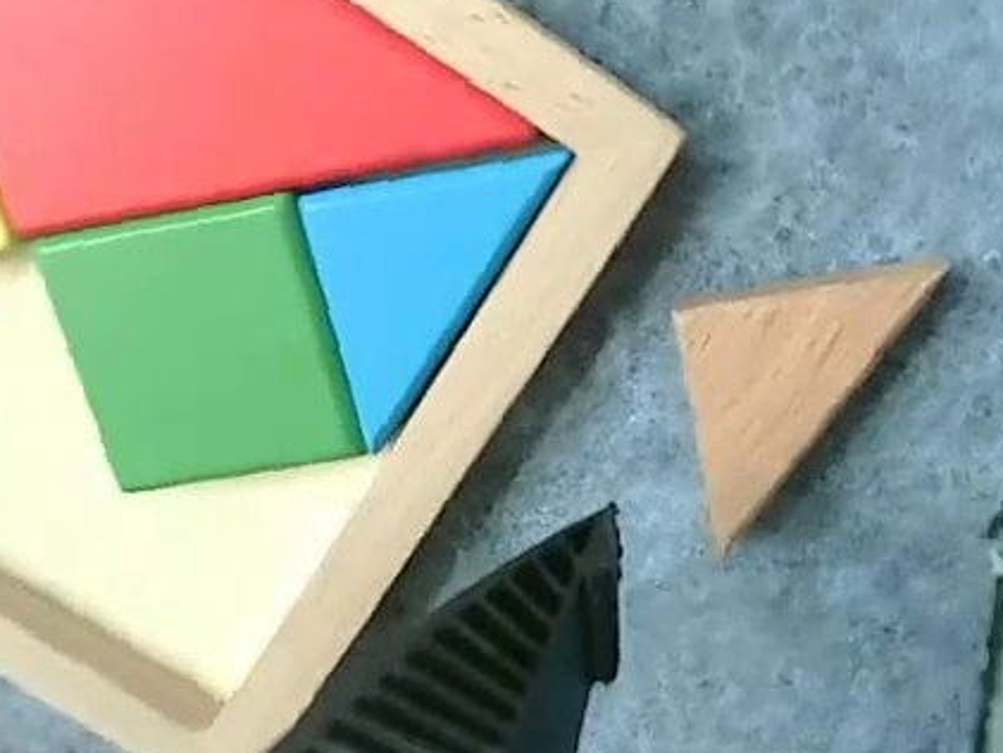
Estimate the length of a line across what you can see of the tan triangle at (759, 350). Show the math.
Actual size ≈ 2.3 cm
Edges: (698, 301), (837, 412)
Size in the image = √((837 − 698)² + (412 − 301)²) = 178 px
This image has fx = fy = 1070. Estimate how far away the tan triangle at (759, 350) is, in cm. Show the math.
Distance from the camera = focal length × actual size / size in the image = 1070 × 2.3 / 178 = 13.8 cm
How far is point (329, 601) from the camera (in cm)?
14.8
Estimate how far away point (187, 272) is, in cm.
13.4
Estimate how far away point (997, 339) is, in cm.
14.1
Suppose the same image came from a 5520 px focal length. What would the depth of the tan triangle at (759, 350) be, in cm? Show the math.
Distance from the camera = focal length × actual size / size in the image = 5520 × 2.3 / 178 = 71.3 cm
